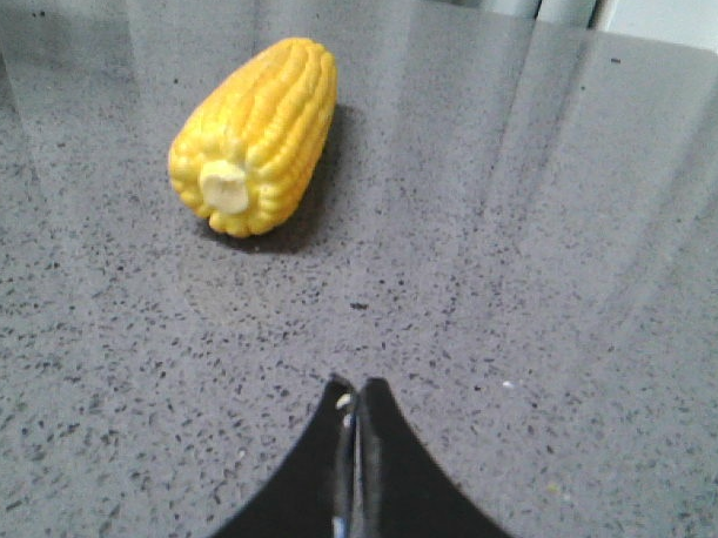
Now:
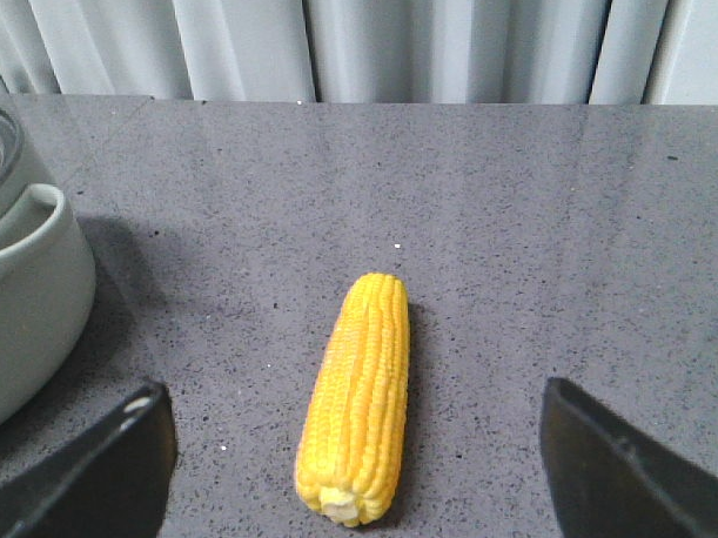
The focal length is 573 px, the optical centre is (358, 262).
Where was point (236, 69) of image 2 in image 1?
out of view
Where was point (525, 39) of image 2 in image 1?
out of view
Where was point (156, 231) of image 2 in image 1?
[42, 13]
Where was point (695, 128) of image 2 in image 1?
[636, 48]
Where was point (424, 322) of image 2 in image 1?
[352, 118]
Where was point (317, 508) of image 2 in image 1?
[195, 198]
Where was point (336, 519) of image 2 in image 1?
[218, 217]
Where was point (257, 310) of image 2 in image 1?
[152, 81]
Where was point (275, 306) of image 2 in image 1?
[175, 81]
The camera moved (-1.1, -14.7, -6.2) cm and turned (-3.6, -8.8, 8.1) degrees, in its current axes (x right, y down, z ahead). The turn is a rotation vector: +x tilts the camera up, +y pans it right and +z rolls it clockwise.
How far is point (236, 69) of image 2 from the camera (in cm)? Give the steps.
Same point in image 1: out of view, so can't triangulate
Depth ≈ 65.5 cm
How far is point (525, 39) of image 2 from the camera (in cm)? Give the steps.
Same point in image 1: out of view, so can't triangulate
Depth ≈ 60.9 cm
